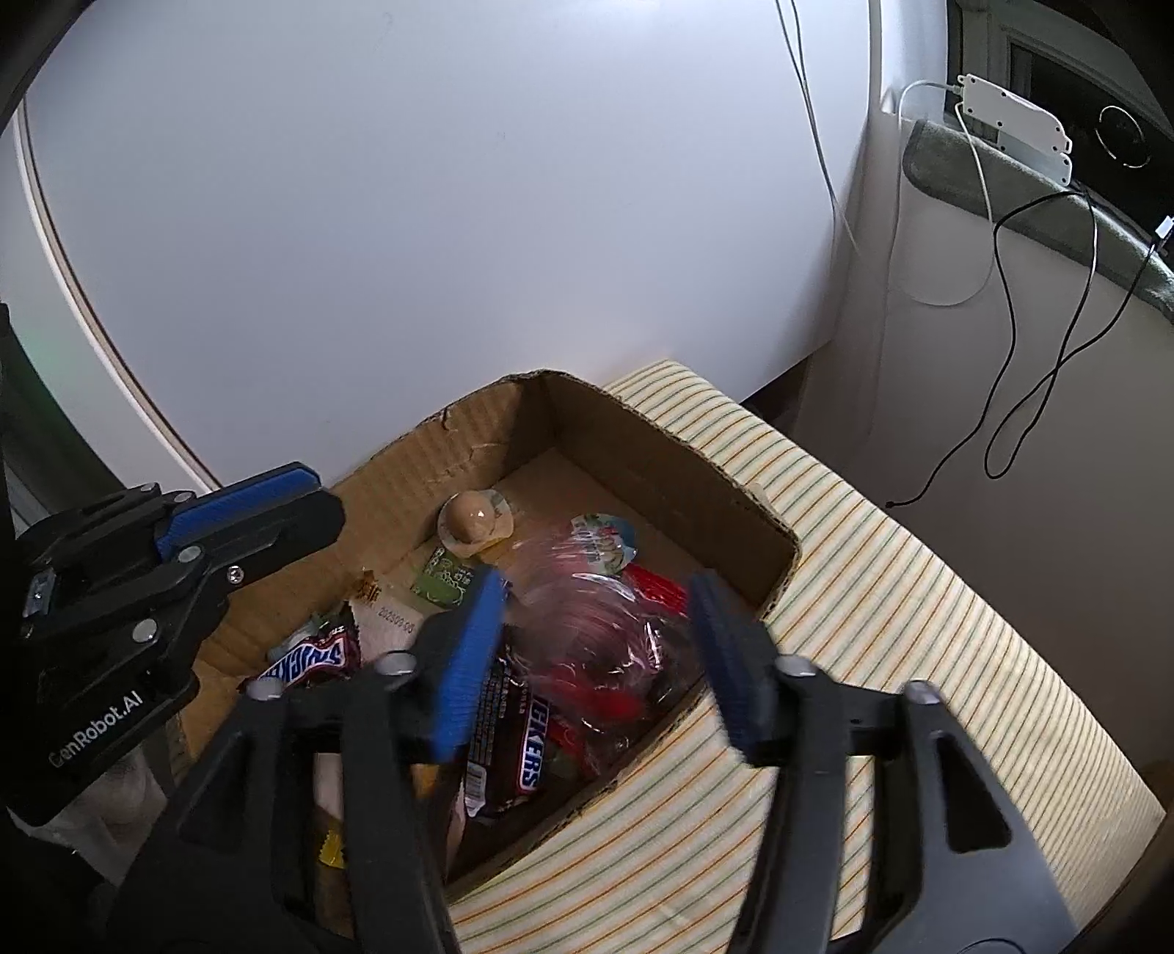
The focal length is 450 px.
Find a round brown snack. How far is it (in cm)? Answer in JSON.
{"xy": [470, 518], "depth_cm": 22.2}
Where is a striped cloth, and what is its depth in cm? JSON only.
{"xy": [918, 661], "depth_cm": 16.1}
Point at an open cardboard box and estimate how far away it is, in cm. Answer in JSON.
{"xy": [667, 487], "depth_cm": 20.9}
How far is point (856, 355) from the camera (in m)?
0.49
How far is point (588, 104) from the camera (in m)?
0.18
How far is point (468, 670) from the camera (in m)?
0.08
